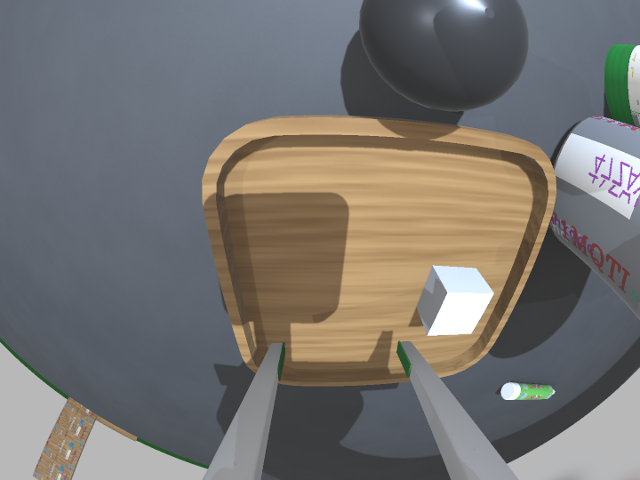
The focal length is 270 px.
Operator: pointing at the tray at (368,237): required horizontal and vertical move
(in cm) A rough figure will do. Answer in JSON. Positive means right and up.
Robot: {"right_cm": 1, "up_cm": 4}
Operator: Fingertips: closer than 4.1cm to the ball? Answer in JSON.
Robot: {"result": false}
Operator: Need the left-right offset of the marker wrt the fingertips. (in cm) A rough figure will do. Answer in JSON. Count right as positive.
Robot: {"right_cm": 16}
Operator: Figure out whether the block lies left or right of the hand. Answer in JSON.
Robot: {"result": "right"}
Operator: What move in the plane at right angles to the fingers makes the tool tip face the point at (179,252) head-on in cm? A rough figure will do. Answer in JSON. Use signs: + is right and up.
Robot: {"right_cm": -7, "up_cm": 4}
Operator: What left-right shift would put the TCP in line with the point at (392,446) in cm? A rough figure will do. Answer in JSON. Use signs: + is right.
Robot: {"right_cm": 7}
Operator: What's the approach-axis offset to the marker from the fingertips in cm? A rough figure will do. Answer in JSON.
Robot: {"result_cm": 4}
